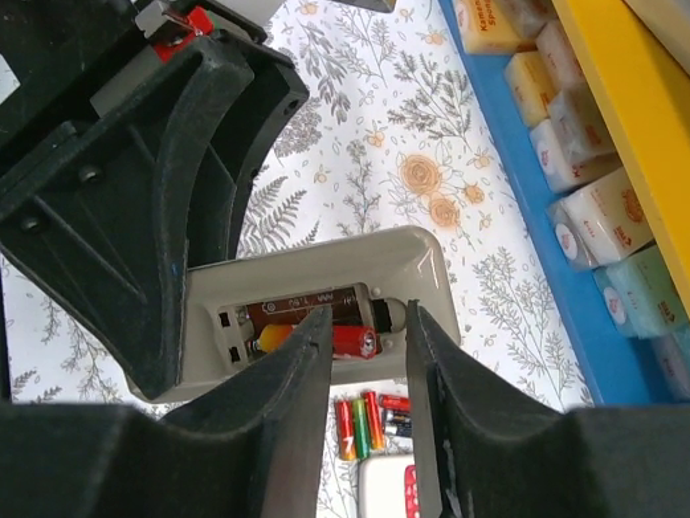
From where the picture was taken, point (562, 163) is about 18.5 in away.
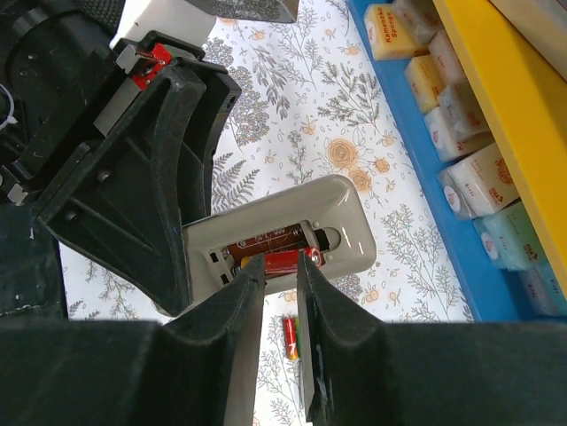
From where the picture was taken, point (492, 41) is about 13.4 in away.
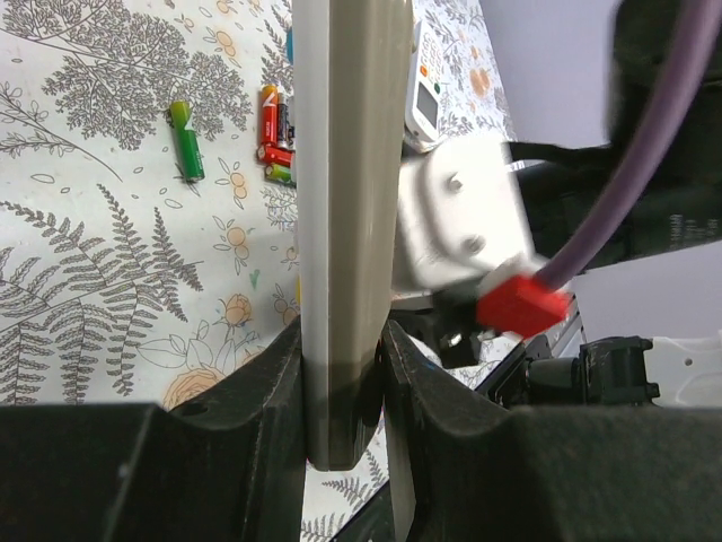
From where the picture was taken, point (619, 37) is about 5.3 in away.
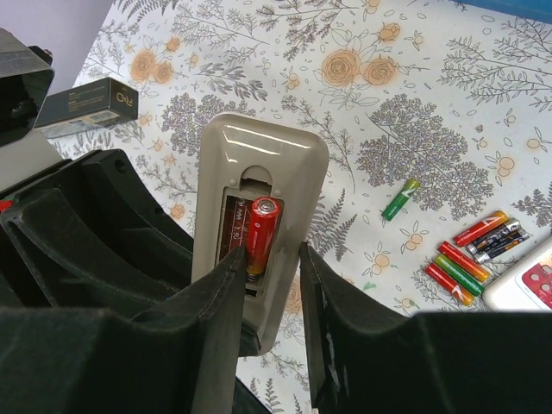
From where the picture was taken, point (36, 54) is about 5.3 in away.
